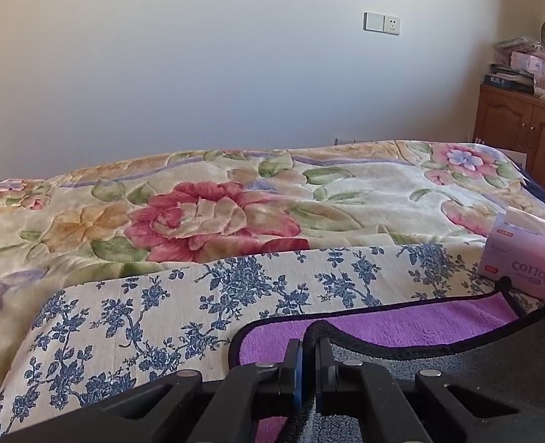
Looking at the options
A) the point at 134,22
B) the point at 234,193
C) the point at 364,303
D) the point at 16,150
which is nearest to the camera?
the point at 364,303

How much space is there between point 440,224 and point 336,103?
109.7cm

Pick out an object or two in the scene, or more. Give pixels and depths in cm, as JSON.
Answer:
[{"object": "towel", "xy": [523, 364], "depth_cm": 16.6}, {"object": "blue-flowered cloth", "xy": [141, 316], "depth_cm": 30.8}]

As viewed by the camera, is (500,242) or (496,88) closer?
(500,242)

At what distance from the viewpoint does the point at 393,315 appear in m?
0.298

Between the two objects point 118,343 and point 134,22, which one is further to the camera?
point 134,22

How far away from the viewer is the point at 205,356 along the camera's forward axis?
26.3 cm

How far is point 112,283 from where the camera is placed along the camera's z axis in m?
0.354

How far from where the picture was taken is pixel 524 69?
1223 millimetres

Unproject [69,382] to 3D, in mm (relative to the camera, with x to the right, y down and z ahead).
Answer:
(-167, 121, 230)

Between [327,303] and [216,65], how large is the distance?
126.8 centimetres

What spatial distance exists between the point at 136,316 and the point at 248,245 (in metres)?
0.179

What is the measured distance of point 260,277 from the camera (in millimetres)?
363

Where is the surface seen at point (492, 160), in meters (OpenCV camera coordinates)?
(0.563, -0.175, 0.790)

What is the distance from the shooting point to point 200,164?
0.710 metres

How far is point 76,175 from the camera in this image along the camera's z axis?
705 millimetres

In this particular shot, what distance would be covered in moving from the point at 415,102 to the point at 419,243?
1.302 metres

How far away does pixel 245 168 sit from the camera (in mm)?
697
